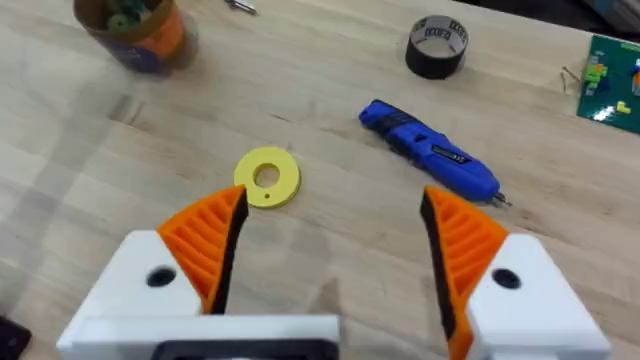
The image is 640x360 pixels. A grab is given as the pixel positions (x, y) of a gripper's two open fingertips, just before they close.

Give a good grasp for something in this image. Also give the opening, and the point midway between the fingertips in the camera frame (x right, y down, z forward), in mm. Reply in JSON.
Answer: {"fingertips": [[405, 172], [449, 136]], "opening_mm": 86, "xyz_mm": [143, -29, 506]}

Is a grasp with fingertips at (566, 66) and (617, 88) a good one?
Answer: Yes

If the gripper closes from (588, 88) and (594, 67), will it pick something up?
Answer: No

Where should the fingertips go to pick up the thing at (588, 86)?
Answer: [[574, 67], [610, 82]]

